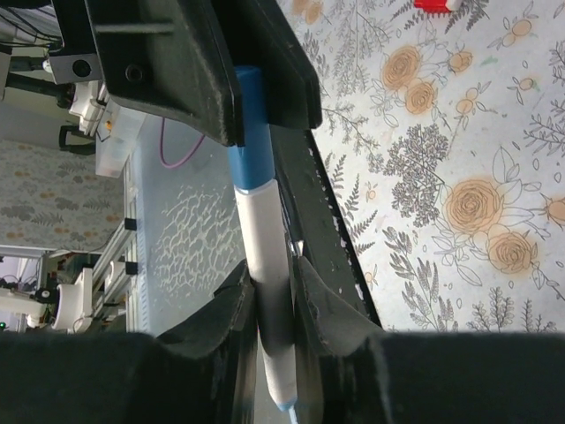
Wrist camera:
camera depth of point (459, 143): 28.7 centimetres
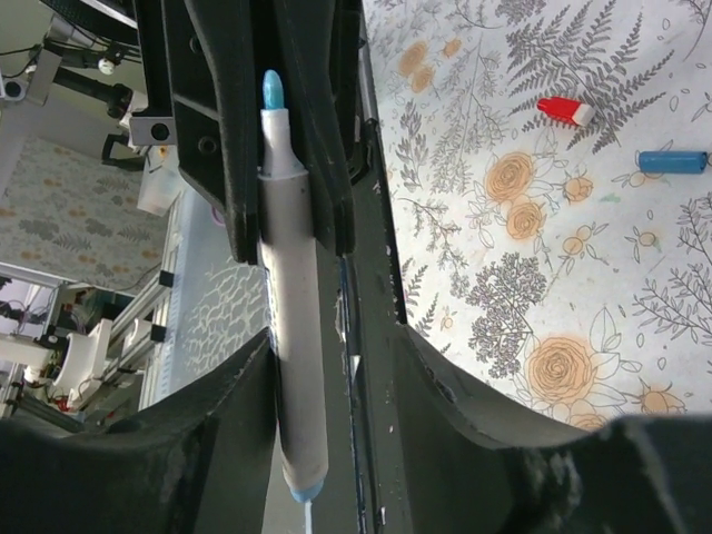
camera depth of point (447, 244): 38.3 centimetres
